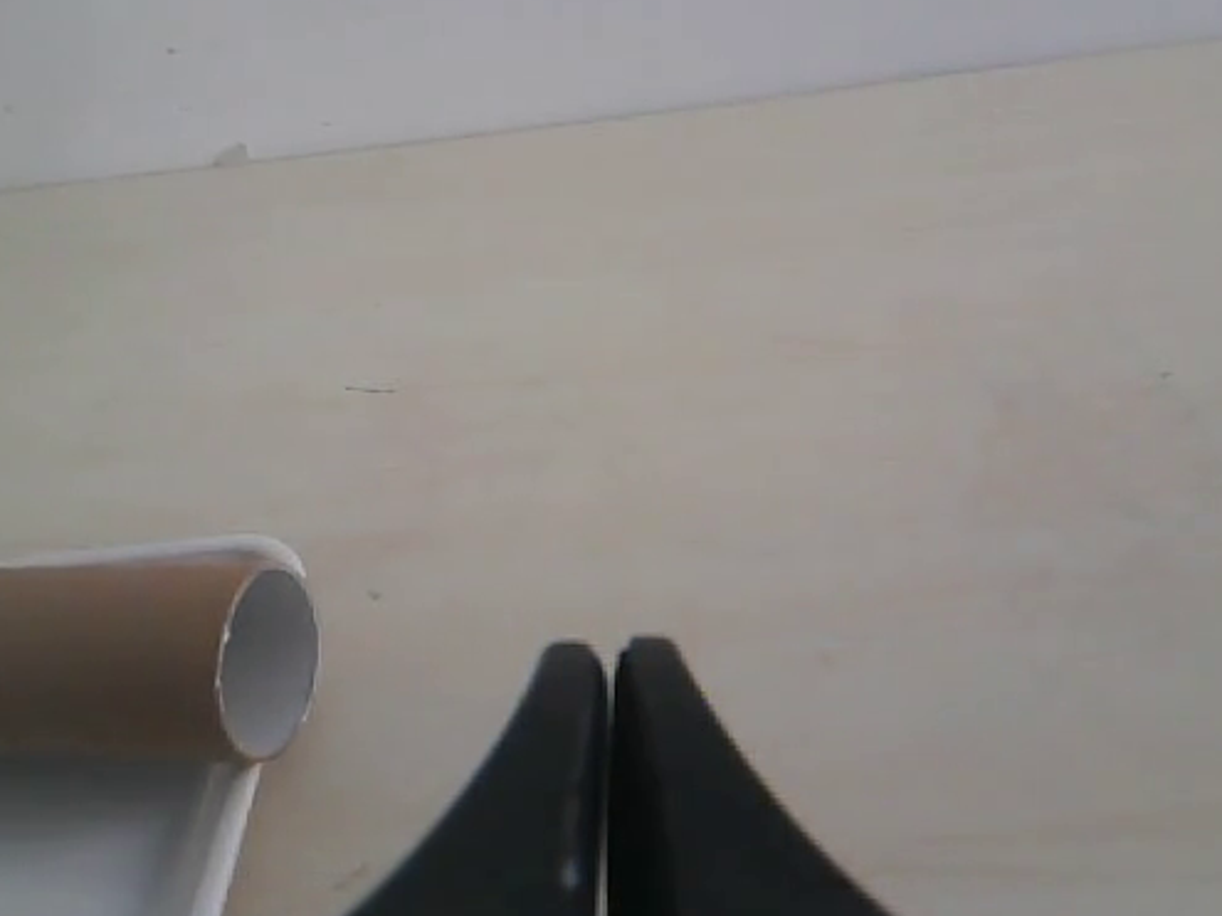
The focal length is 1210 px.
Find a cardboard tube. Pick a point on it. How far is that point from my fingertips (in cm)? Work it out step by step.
Where the fingertips would meet: pixel (612, 727), depth ≈ 12.0 cm
Cardboard tube: pixel (132, 662), depth ≈ 29.6 cm
Forward = object depth − fingertip depth = 29.6 − 12.0 = 17.6 cm
Right of the fingertips ≈ -11.7 cm
Down from the fingertips ≈ 3.0 cm
Distance = √(forward² + right² + down²) = √(17.6² + (-11.7)² + 3.0²) = 21.3 cm
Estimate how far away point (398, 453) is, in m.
0.442
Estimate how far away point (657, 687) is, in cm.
10.5
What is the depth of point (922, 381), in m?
0.438
